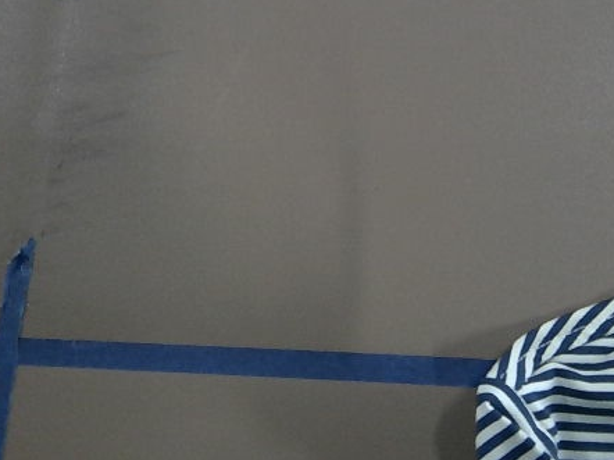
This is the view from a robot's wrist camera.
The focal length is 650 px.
Question: Camera distance of the spot at pixel (72, 325)? Tell me briefly.
Answer: The camera is 248 mm from the spot at pixel (72, 325).

Question: What's the camera's distance to the spot at pixel (604, 35)? Tell me briefly.
Answer: I'd say 245 mm.

Question: Estimate the camera's range to the spot at pixel (422, 359). Tell me briefly.
Answer: Looks like 230 mm.

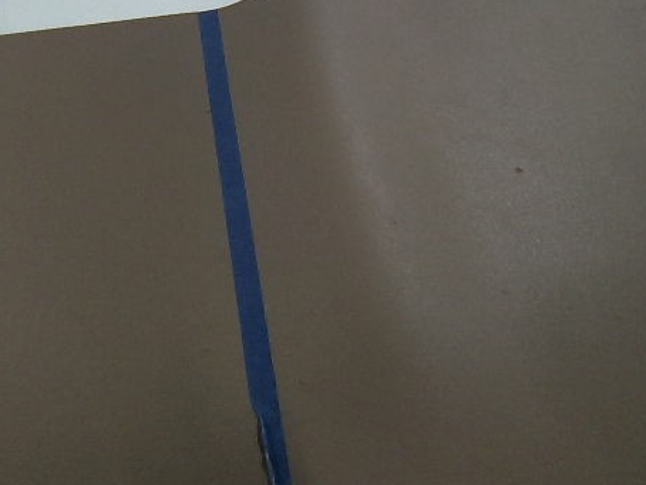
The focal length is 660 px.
Question: Camera distance of the spot at pixel (73, 305)? Tell me briefly.
Answer: The camera is 254 mm from the spot at pixel (73, 305).

Question: What's the camera's distance to the spot at pixel (96, 243)? Tell me briefly.
Answer: I'd say 266 mm.

Question: Estimate the camera's range to the spot at pixel (198, 322). Tell me briefly.
Answer: Looks like 253 mm.

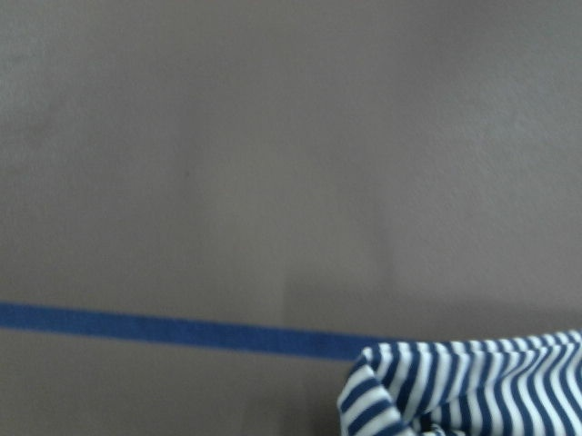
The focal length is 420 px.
Question: Camera distance of the spot at pixel (556, 121)? Tell me briefly.
Answer: The camera is 192 mm from the spot at pixel (556, 121).

Question: What's the camera's distance to the spot at pixel (432, 239)? Tell me briefly.
Answer: I'd say 179 mm.

Question: Estimate the camera's range to the spot at pixel (114, 153). Tell me briefly.
Answer: Looks like 195 mm.

